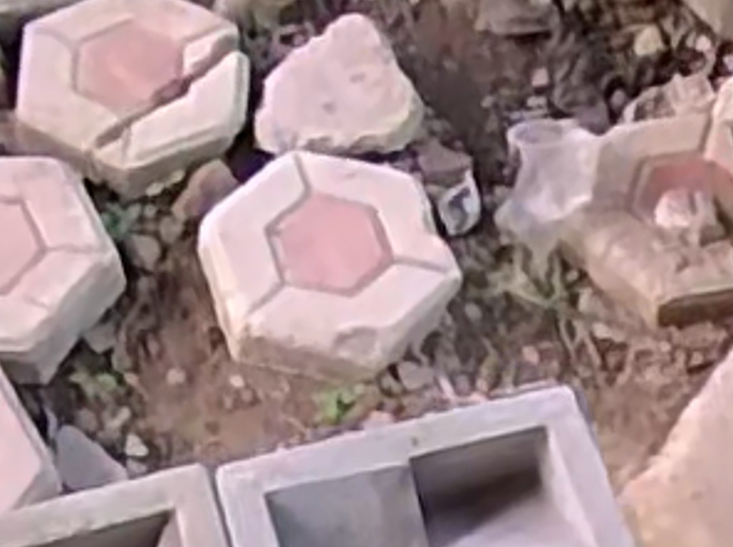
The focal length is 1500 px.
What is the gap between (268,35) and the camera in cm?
142.0

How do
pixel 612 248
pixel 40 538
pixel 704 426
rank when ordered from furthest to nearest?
1. pixel 612 248
2. pixel 704 426
3. pixel 40 538

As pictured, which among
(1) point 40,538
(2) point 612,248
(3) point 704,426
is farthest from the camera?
(2) point 612,248

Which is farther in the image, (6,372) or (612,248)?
(612,248)

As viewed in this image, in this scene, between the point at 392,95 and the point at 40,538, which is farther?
the point at 392,95

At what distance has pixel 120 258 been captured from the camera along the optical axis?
4.096 ft

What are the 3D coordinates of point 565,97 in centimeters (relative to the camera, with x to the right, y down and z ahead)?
(18.9, -16.7, 142.5)

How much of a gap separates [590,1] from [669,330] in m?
0.347

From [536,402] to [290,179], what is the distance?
0.542 metres

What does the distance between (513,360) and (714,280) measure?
0.636 feet

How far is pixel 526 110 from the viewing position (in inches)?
56.32

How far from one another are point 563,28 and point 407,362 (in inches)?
15.51

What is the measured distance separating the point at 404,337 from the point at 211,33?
1.152ft

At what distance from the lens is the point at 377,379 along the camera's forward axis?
123.1 centimetres

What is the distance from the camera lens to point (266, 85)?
1351 millimetres

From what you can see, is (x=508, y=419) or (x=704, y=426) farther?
(x=704, y=426)

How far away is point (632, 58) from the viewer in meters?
1.455

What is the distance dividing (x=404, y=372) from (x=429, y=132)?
0.242 metres

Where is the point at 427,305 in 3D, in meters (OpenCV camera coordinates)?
(0.050, 0.027, 1.242)

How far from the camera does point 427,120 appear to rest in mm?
1365

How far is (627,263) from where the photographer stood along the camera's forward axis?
4.262 ft

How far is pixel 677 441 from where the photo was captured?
44.53 inches

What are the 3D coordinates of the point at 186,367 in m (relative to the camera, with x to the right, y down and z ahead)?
(-0.149, 0.078, 1.238)
